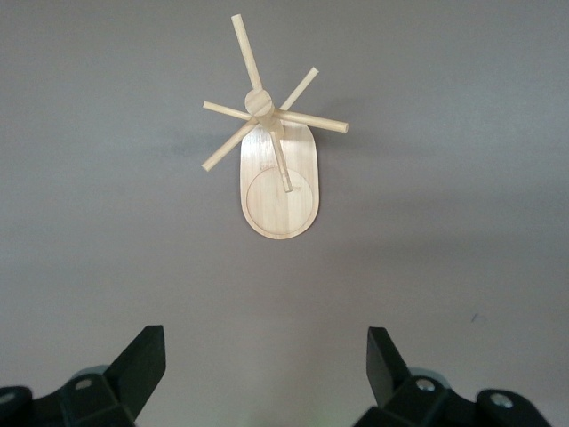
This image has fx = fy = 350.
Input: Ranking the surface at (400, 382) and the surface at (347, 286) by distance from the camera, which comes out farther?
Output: the surface at (347, 286)
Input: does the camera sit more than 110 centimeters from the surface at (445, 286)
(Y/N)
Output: N
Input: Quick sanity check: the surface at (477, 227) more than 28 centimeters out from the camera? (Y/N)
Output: Y
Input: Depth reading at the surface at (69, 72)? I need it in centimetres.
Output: about 59.5 centimeters
